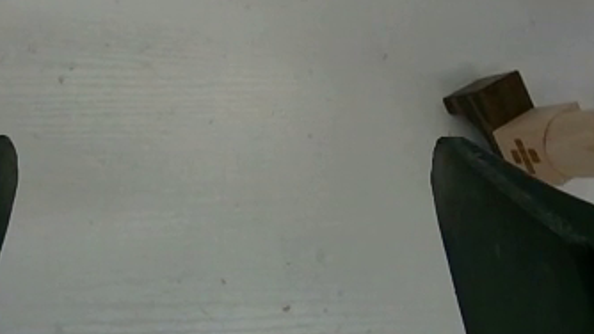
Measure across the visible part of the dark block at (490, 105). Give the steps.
Physical size ≈ 3.6 cm
Endpoints: (472, 126), (519, 72)
Size in pixels = √((519 − 472)² + (126 − 72)²) = 72 px
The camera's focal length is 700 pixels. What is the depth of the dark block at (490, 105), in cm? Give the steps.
Distance from the camera = focal length × physical size / size in pixels = 700 × 3.6 / 72 = 35.0 cm
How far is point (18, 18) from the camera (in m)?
0.30
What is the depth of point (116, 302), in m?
0.29
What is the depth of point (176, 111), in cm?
31.3
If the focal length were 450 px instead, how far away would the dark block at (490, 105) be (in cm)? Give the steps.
Distance from the camera = focal length × physical size / size in pixels = 450 × 3.6 / 72 = 22.5 cm
